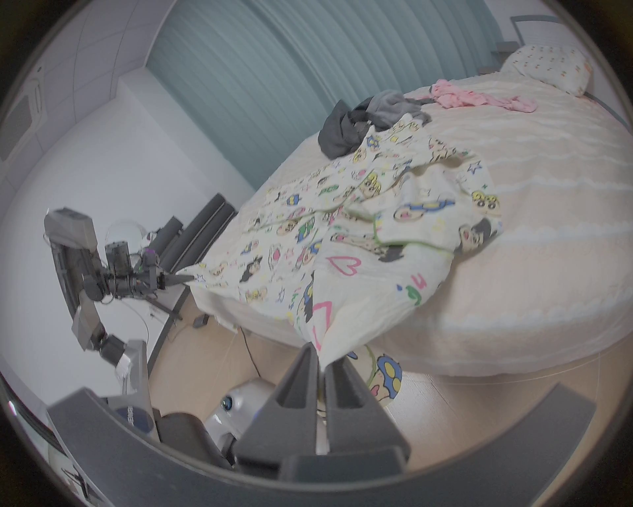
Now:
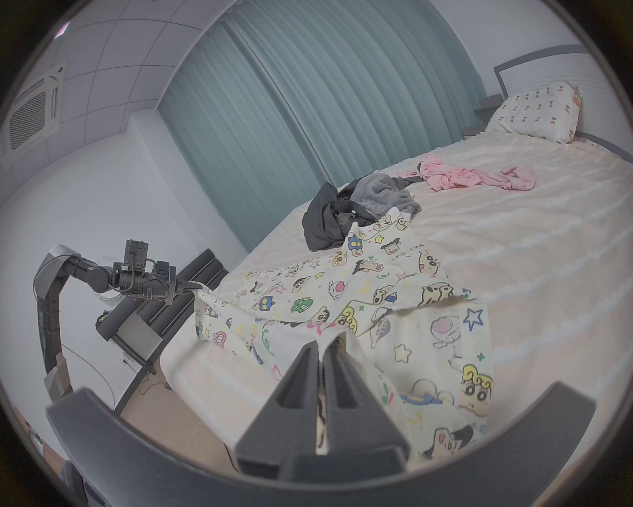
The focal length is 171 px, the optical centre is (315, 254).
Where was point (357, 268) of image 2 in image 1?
[376, 157]
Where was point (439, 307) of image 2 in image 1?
[447, 166]
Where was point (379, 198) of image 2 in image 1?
[393, 109]
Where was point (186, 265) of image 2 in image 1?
[198, 212]
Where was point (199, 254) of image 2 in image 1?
[210, 200]
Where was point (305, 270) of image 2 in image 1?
[327, 170]
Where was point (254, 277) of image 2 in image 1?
[276, 190]
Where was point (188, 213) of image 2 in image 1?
[194, 160]
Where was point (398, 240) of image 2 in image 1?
[410, 137]
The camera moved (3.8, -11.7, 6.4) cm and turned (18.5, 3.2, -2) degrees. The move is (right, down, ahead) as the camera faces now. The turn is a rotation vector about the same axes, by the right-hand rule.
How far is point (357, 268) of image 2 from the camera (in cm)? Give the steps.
Match in image 1: (376, 157)
Lens distortion: too large to triangulate
Depth ≈ 32.0 cm
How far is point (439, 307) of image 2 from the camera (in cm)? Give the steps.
Match in image 1: (447, 166)
Lens distortion: too large to triangulate
Depth ≈ 17.3 cm
